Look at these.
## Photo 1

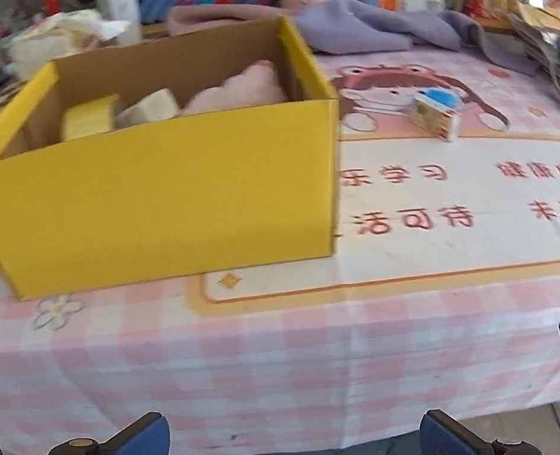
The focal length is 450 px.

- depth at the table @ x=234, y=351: 271 millimeters
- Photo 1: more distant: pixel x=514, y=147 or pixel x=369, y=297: Pixel x=514, y=147
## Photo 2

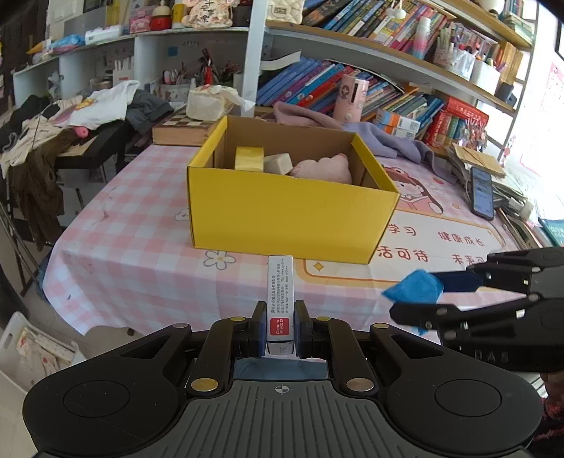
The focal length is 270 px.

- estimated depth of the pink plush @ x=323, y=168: 425 millimeters
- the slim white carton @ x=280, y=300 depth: 132 millimeters
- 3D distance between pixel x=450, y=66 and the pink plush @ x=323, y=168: 624 millimeters
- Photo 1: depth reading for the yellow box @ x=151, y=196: 257 millimeters
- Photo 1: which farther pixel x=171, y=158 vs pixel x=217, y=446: Pixel x=217, y=446
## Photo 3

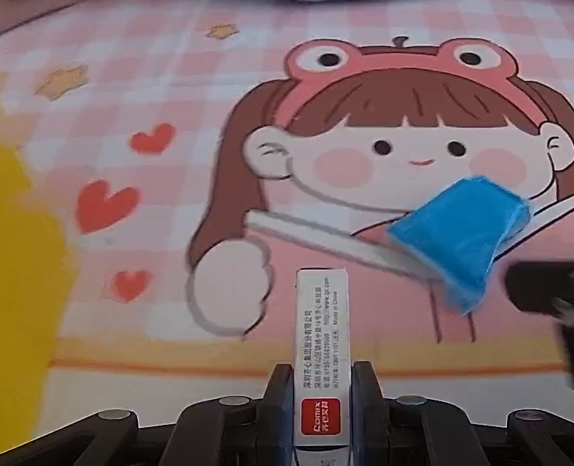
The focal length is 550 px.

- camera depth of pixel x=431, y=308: 207 millimeters
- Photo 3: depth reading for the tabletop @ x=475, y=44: 322 millimeters
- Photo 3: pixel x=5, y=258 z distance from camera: 173 millimeters
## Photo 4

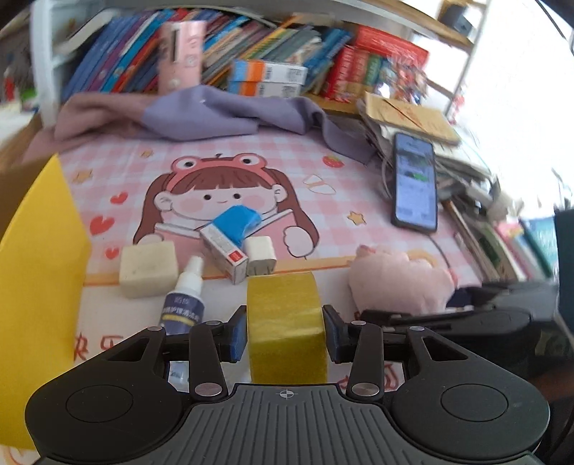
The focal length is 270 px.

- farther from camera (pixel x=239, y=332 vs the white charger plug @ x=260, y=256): The white charger plug @ x=260, y=256
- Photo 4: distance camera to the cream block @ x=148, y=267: 207 millimeters
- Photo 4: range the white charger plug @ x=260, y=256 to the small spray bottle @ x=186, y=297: 78 millimeters
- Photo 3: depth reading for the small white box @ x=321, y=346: 137 millimeters
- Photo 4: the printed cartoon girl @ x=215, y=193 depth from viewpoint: 325 millimeters
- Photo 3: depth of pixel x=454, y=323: 202 millimeters
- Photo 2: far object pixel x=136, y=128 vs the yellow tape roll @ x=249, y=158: Pixel x=136, y=128
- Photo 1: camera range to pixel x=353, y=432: 363 millimeters
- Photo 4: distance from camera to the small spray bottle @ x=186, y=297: 195 millimeters
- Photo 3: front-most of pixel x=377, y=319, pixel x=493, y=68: Pixel x=377, y=319
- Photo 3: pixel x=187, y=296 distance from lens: 219 millimeters
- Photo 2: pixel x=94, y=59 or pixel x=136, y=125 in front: Pixel x=136, y=125
